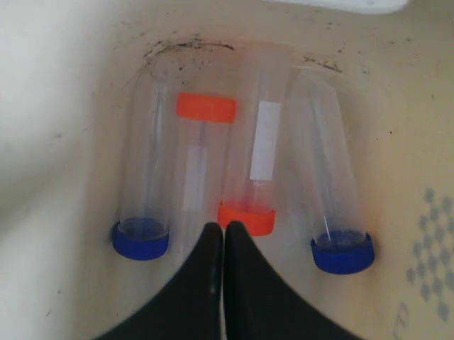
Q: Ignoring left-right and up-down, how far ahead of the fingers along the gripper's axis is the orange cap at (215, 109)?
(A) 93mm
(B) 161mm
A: (A)
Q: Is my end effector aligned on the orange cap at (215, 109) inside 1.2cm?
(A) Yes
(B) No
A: (B)
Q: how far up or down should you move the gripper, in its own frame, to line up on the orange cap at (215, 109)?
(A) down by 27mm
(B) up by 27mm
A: (B)
